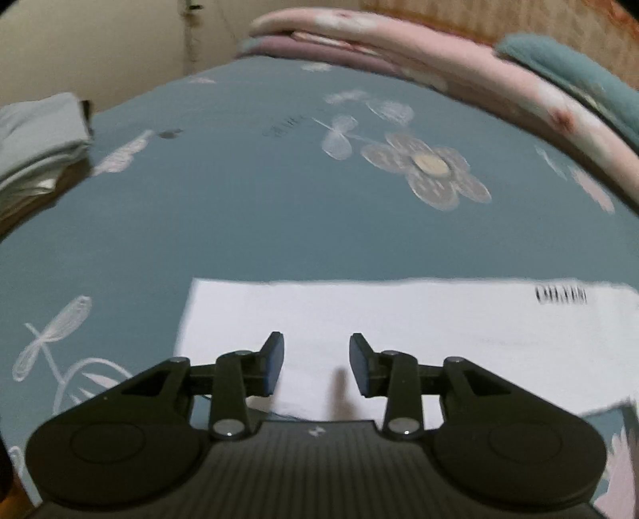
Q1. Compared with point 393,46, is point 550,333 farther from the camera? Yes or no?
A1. No

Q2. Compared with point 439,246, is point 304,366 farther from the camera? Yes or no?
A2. No

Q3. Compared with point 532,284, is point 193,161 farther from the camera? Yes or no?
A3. Yes

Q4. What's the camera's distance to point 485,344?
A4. 19 cm

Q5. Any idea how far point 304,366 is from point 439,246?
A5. 17 cm

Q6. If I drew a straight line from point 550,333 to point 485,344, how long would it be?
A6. 8 cm

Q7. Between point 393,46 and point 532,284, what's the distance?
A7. 71 cm

